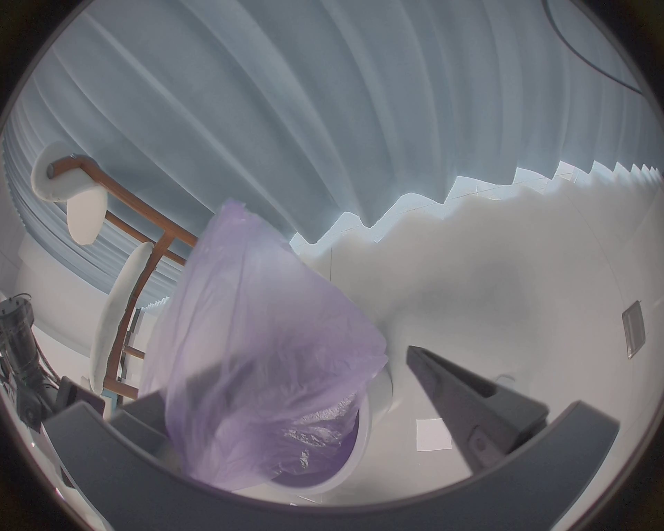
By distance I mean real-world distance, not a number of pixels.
measured distance the point at [385, 299] to the point at [403, 257]: 5 inches.
spatial distance the point at [418, 229] to the point at [482, 160]: 11 inches.
camera range to the point at [407, 154]: 15 inches.
the point at [403, 257] camera depth: 18 inches.
the point at [418, 229] distance from viewpoint: 18 inches.
